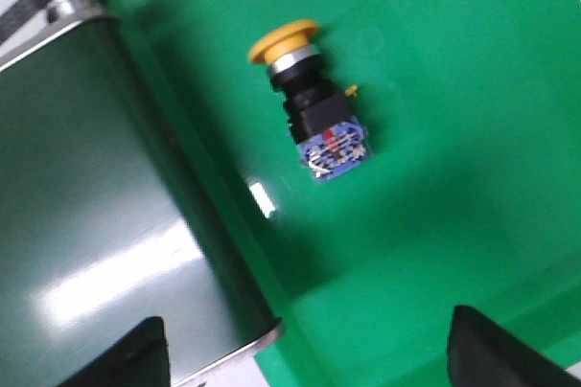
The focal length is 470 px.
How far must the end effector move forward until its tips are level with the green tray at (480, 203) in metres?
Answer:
0.149 m.
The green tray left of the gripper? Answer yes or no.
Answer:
No.
